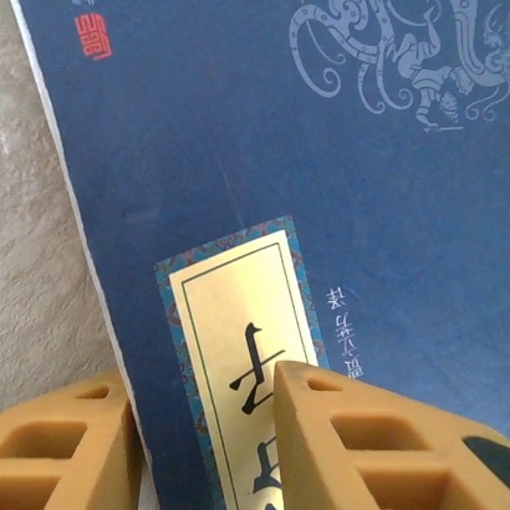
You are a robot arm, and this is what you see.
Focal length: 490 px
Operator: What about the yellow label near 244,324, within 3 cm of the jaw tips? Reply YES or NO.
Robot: YES
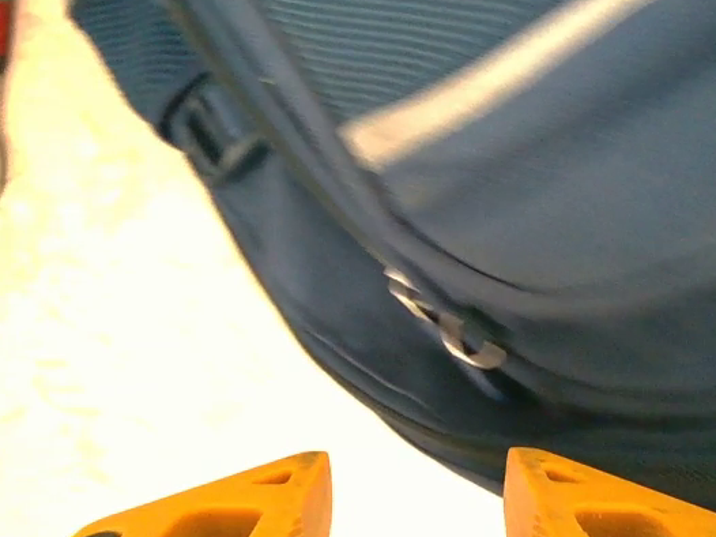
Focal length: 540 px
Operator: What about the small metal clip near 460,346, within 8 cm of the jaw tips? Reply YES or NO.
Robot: YES
